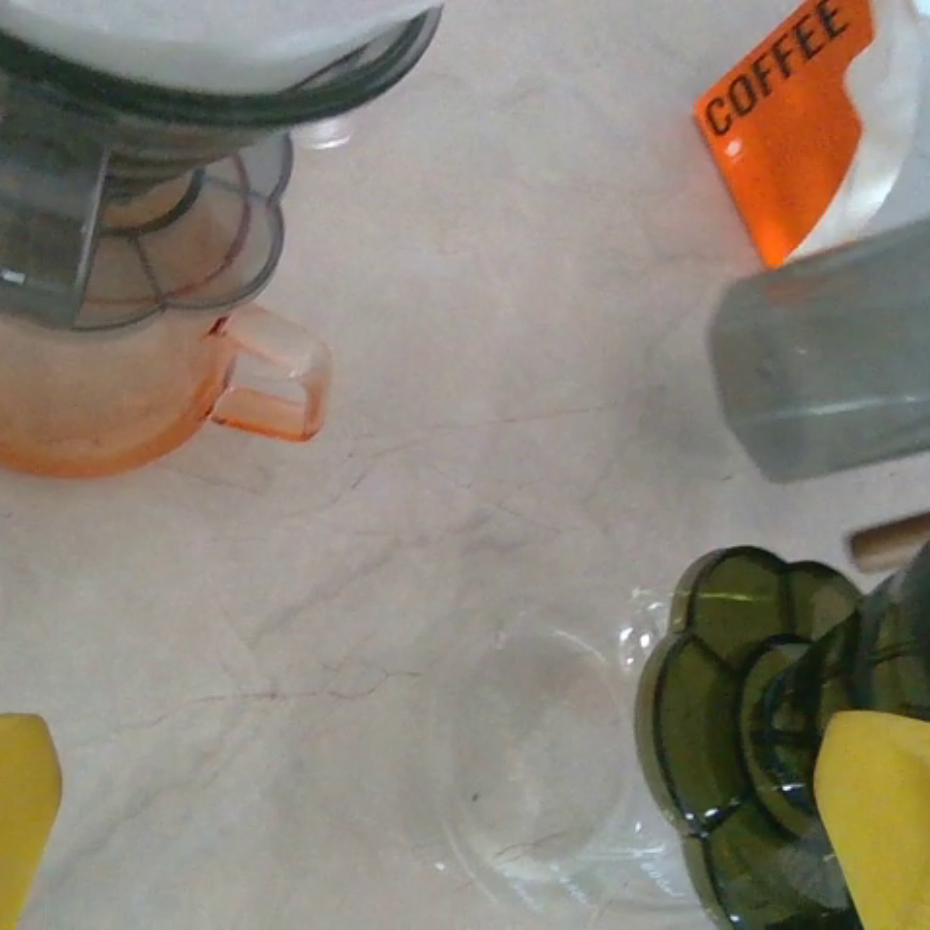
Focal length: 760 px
aim check on the green dripper at (791, 746), tolerance 5 centimeters No.
aim check on the orange cup at (35, 378), tolerance 5 centimeters No.
Does the orange coffee bag at (791, 117) lie left or right of the jaws? right
What's the distance to the green dripper at (791, 746) from the camera position, in cm? 16.7
How much more must the gripper move forward for its fingers to be level with the orange cup at (35, 378), in cm? 15.7
Forward gap along the gripper's pointing direction between gripper tips and the orange coffee bag at (791, 117), in cm? 38.2
